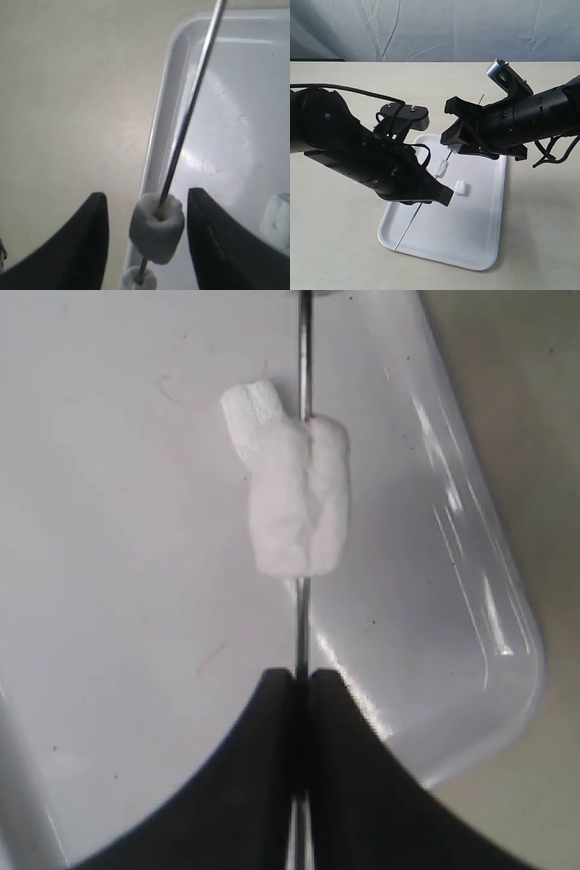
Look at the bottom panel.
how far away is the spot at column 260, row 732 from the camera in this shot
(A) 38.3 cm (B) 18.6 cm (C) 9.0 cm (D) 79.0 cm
(C)

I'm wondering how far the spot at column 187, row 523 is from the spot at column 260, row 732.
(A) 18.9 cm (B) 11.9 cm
(B)

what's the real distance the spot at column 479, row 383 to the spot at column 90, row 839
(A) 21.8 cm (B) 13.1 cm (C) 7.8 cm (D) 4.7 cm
(A)

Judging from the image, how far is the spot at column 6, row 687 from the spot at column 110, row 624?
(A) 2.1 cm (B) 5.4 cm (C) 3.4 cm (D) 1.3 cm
(C)

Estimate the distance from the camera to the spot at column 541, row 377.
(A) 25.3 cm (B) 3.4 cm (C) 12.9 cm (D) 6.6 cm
(A)

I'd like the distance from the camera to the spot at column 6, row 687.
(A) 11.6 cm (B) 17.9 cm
(B)

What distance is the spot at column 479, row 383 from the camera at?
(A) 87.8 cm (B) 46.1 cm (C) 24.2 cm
(C)

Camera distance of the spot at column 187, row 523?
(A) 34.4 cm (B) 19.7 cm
(B)

